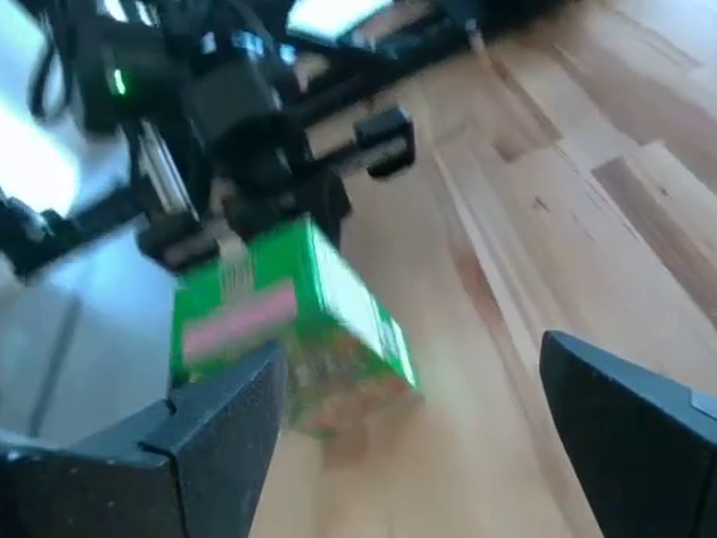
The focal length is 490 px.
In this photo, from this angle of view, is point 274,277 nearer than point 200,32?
Yes

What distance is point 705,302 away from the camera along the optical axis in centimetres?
23.1

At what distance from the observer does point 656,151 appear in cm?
29.6

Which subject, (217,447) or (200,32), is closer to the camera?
(217,447)

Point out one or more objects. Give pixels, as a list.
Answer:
- box (293,323)

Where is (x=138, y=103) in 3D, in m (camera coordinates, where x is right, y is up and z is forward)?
(-0.137, 0.103, 0.303)

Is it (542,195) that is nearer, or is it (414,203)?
(542,195)

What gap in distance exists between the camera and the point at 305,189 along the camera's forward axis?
11.47 inches

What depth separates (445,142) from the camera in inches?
15.67

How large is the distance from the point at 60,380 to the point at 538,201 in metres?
2.105

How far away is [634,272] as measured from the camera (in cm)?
25.7

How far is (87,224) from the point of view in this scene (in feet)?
1.928

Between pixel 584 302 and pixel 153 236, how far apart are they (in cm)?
25.3

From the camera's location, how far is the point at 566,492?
21.1 centimetres

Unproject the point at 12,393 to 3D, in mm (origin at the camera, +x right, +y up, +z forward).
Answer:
(-1425, -514, 2007)

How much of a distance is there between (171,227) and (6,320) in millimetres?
2702

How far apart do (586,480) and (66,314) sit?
8.271 feet

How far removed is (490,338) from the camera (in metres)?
0.274
